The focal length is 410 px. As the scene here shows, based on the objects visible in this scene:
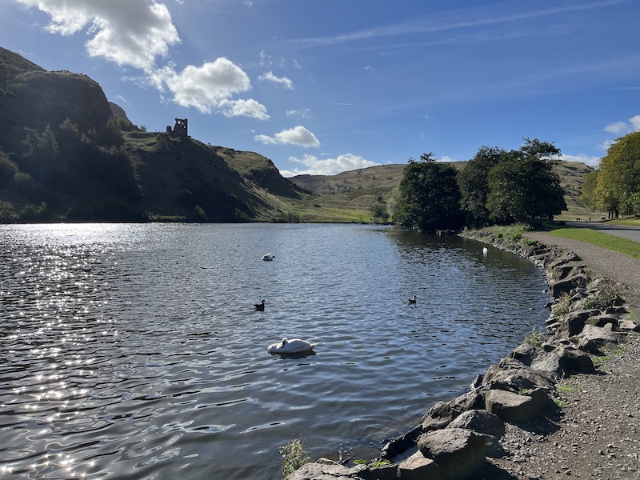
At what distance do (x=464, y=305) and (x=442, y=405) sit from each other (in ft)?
60.2

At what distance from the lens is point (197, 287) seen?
34.6m

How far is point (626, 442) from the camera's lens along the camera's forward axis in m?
8.52

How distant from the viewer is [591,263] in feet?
114

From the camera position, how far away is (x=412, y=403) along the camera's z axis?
45.1 ft

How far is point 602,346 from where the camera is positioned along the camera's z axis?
1527cm

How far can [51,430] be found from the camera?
11.9 m

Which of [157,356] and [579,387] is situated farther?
[157,356]

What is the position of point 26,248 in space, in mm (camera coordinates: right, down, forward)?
(-46027, 1315, 64375)

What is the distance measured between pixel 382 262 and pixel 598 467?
1831 inches

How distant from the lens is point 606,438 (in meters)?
8.77

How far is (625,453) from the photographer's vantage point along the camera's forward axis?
26.7 feet

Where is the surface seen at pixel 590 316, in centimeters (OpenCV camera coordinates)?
(1282, 363, 1953)

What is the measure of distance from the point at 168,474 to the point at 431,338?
14.7 meters

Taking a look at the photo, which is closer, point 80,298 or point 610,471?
point 610,471

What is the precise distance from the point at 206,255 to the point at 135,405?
48535 mm

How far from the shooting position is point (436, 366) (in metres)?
17.1

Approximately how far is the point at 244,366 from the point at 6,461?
8.13 metres

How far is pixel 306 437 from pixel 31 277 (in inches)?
1513

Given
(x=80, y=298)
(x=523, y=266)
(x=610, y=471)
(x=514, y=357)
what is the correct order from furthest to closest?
(x=523, y=266)
(x=80, y=298)
(x=514, y=357)
(x=610, y=471)

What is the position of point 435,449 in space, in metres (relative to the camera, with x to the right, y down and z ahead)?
(2.40, 4.35, 8.55)

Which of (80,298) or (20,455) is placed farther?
(80,298)

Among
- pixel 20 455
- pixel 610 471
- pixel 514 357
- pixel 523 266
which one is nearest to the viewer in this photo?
pixel 610 471
